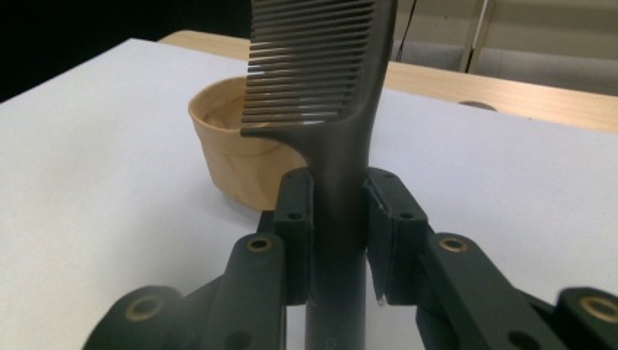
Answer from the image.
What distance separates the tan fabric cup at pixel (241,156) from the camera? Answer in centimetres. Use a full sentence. The camera sees the tan fabric cup at pixel (241,156) at a depth of 20.4 cm.
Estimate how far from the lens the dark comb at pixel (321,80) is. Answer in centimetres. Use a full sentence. The dark comb at pixel (321,80) has a depth from the camera of 8.5 cm.
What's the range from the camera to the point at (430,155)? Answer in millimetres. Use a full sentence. In this image, the depth of the point at (430,155) is roughly 270 mm.
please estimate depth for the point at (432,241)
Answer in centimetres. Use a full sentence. The point at (432,241) lies at roughly 7.0 cm from the camera.
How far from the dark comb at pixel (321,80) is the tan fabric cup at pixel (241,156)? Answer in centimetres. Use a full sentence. The distance separating the tan fabric cup at pixel (241,156) and the dark comb at pixel (321,80) is roughly 12.9 cm.
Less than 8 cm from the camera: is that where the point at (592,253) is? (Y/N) N
